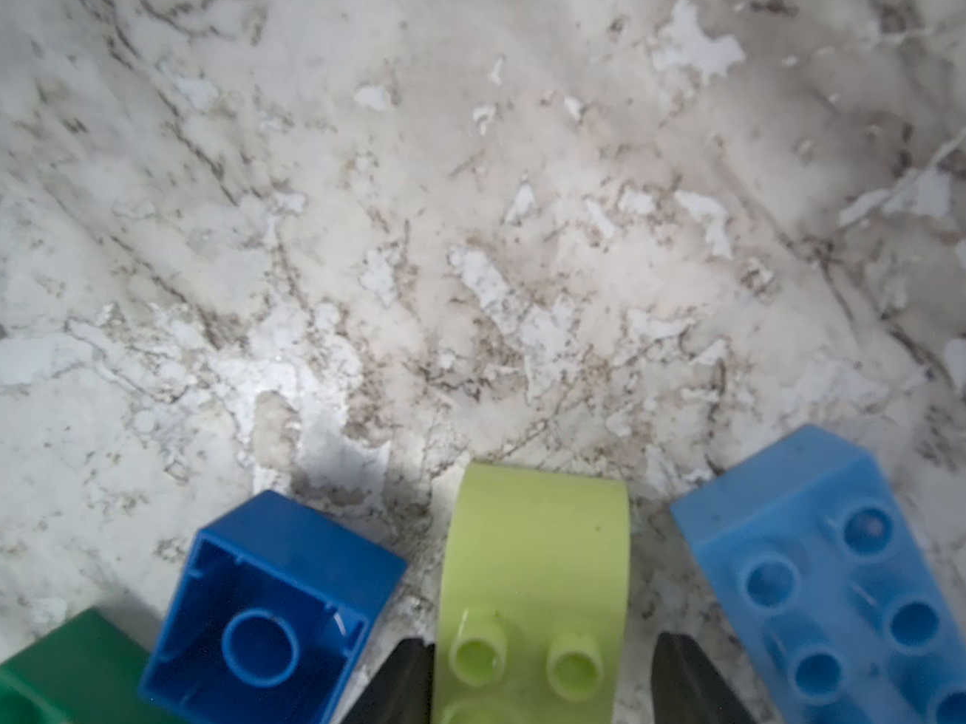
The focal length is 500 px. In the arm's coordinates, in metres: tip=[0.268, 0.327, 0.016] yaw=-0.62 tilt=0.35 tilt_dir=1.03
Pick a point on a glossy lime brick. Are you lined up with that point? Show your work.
Glossy lime brick: at (539, 530)
Where the gripper would land: (534, 671)
Offset right in the image: about 0.000 m
Offset up in the image: about 0.029 m
Image right, in the arm's axes = (cos(yaw), sin(yaw)) = (cos(-0.62), sin(-0.62)) = (0.814, -0.581)
Image up, in the arm's axes = (-sin(yaw), cos(yaw)) = (0.581, 0.814)
Move = offset right * image right + offset up * image up = 0.000 * (0.814, -0.581) + 0.029 * (0.581, 0.814) = (0.017, 0.024) m
New position = tip + move = (0.268, 0.327) + (0.017, 0.024) = (0.285, 0.351) m
Distance to move = sqrt(0.017^2 + 0.024^2) = 0.029 m
Lined up (within 0.02 m)? 0.029 >= 0.02, so no
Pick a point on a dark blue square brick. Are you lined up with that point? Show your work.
Dark blue square brick: at (284, 589)
Where the gripper would land: (534, 671)
Offset right in the image: about -0.045 m
Offset up in the image: about 0.017 m
Image right, in the arm's axes = (cos(yaw), sin(yaw)) = (cos(-0.62), sin(-0.62)) = (0.814, -0.581)
Image up, in the arm's axes = (-sin(yaw), cos(yaw)) = (0.581, 0.814)
Move = offset right * image right + offset up * image up = -0.045 * (0.814, -0.581) + 0.017 * (0.581, 0.814) = (-0.027, 0.040) m
New position = tip + move = (0.268, 0.327) + (-0.027, 0.040) = (0.241, 0.367) m
Distance to move = sqrt((-0.027)^2 + 0.040^2) = 0.048 m
Lined up (within 0.02 m)? 0.048 >= 0.02, so no
